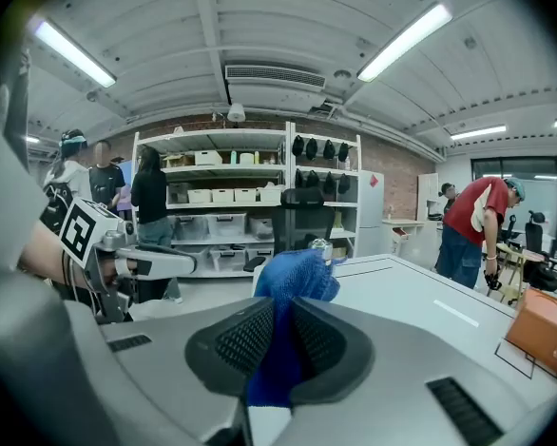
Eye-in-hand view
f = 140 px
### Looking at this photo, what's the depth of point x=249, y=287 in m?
Roughly 1.67 m from the viewpoint.

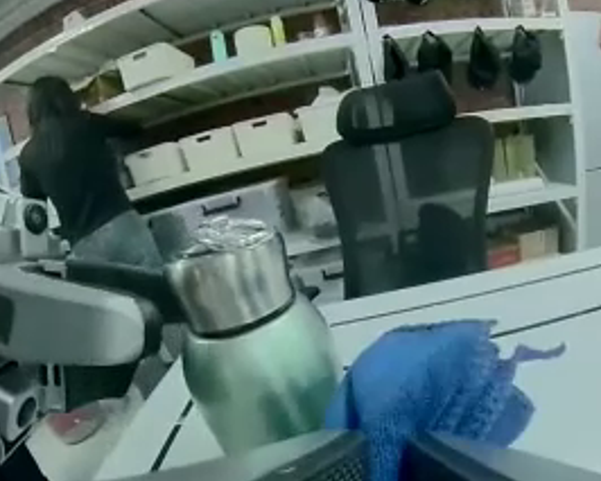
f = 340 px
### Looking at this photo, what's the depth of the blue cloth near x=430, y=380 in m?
Roughly 0.10 m from the viewpoint.

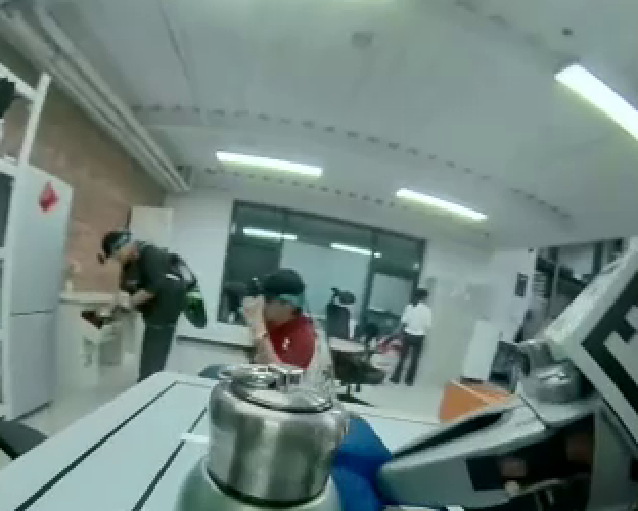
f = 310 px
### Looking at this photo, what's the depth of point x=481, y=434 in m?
Roughly 0.14 m from the viewpoint.

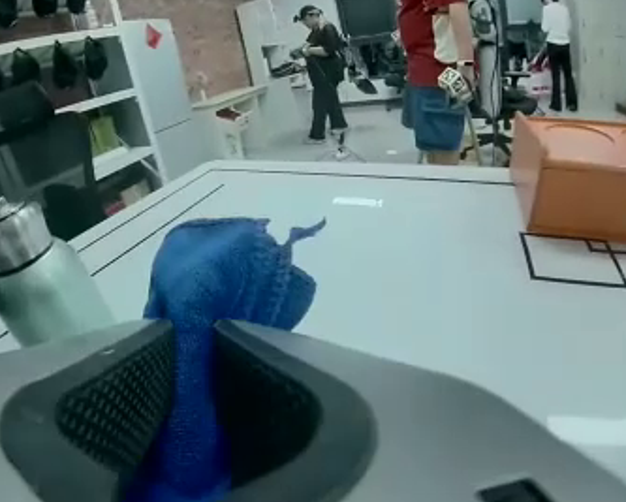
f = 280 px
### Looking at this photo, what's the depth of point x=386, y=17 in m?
Roughly 3.71 m from the viewpoint.

